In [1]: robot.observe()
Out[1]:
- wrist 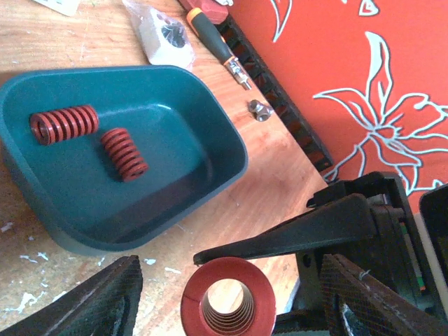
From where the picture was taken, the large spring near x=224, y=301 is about 12.3 inches away.
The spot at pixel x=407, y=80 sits 21.8 inches from the camera.
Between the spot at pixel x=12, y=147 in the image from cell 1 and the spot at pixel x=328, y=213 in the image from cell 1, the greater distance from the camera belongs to the spot at pixel x=12, y=147 in the image from cell 1.
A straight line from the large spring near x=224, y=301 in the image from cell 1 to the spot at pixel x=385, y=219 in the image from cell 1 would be 9.5 inches long.
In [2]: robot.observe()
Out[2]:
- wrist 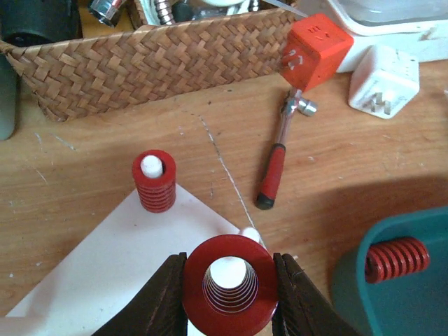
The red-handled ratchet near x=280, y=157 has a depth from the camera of 10.4 inches.
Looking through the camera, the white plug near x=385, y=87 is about 11.7 inches away.
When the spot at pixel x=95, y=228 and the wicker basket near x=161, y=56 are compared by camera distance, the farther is the wicker basket near x=161, y=56.
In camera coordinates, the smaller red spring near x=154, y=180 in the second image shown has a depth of 7.3 inches.
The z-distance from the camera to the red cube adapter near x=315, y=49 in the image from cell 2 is 11.3 inches.
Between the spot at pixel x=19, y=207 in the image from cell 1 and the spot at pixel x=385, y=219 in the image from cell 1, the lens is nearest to the spot at pixel x=385, y=219 in the image from cell 1.
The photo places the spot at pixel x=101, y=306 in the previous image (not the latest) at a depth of 2.7 inches.
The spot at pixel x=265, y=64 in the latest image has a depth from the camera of 12.0 inches.
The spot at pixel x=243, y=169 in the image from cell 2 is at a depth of 10.8 inches.
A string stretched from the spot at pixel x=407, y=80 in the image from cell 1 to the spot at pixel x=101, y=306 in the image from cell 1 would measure 26.2 inches.
